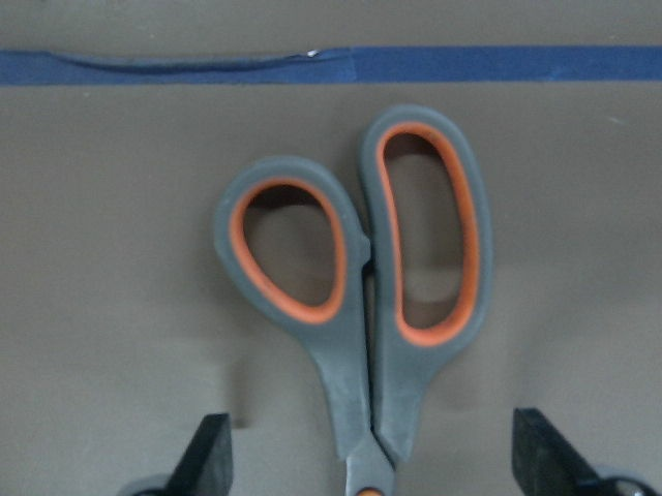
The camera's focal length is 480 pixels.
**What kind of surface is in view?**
It is a plain, flat, grey-brown surface with a strip of blue tape running across it.

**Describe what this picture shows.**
A pair of scissors with grey and orange handles lies on a plain surface below a strip of blue tape, with dark gripper fingers at the bottom edge on either side.

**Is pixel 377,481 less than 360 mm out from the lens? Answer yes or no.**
yes

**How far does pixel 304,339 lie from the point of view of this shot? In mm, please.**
approx. 144 mm

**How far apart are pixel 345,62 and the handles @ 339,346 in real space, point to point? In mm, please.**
approx. 83 mm

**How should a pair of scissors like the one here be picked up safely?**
Hold it by the handles with the blades kept closed, and keep clear of the cutting edges.

